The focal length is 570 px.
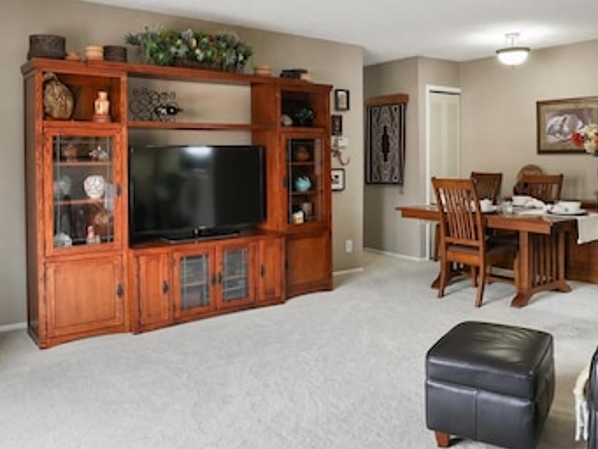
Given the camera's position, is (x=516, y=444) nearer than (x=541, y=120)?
Yes

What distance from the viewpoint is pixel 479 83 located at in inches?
283

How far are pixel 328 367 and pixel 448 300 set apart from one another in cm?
191

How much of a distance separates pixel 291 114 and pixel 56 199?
86.4 inches

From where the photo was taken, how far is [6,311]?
4.44 metres

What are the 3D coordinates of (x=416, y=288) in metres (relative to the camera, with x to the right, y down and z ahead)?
(1.13, 0.60, 5.56)

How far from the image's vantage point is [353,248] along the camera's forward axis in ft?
21.4

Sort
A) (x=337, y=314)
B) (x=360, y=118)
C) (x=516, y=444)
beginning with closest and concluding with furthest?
(x=516, y=444), (x=337, y=314), (x=360, y=118)

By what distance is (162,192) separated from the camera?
4.54 metres

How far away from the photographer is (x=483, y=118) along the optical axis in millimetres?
7215

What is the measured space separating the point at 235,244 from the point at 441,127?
144 inches

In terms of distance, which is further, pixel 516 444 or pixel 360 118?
pixel 360 118

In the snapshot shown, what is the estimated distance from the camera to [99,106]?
4.15 m

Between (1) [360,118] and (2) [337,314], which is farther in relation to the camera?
(1) [360,118]

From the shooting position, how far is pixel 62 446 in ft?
8.83

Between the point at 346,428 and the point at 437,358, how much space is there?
0.57 metres

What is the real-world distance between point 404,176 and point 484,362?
4.85 m

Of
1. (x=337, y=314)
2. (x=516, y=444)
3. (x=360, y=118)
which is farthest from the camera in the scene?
(x=360, y=118)

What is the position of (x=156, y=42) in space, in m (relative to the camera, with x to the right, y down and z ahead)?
(-1.10, -1.42, 4.38)

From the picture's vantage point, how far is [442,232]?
5292 millimetres

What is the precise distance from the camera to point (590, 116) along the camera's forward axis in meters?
6.13

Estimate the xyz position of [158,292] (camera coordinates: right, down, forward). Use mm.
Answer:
(-1054, 494, 4453)

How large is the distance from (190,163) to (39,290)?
1.42 m
